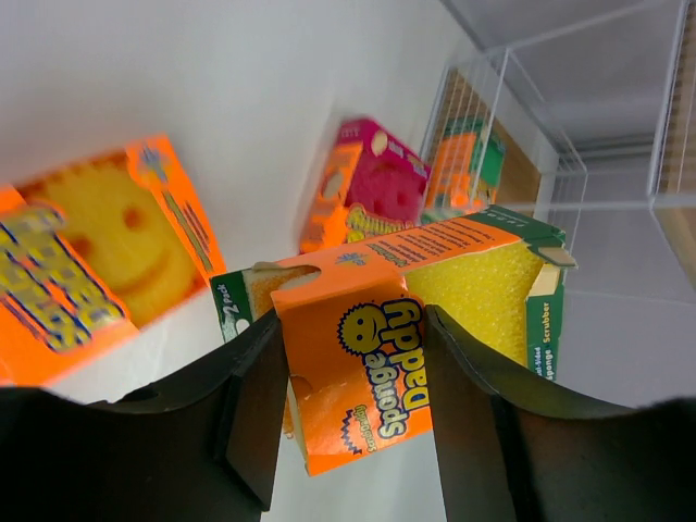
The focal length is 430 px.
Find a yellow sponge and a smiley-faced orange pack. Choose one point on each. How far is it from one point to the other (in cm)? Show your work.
Yellow sponge: pixel (482, 288), depth ≈ 16.2 cm
Smiley-faced orange pack: pixel (107, 239), depth ≈ 24.8 cm
Difference in the image plane ≈ 19.5 cm
Depth difference = 24.8 - 16.2 = 8.6 cm
Straight-line distance = sqrt(difference in the image plane^2 + depth difference^2) = sqrt(19.5^2 + 8.6^2) = 21.3 cm
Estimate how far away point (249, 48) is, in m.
0.342
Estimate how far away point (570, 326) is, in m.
0.726
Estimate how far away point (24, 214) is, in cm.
21.8
